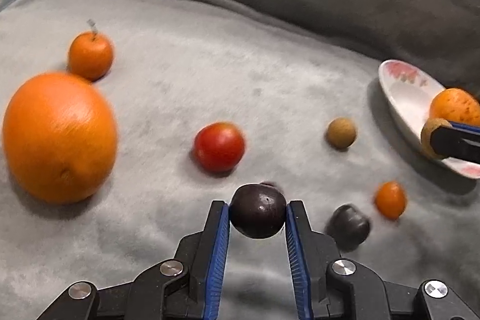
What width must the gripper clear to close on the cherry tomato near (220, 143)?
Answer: approximately 3 cm
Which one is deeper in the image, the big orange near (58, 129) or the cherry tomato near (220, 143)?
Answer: the cherry tomato
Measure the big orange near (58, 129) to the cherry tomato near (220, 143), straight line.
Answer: approximately 10 cm
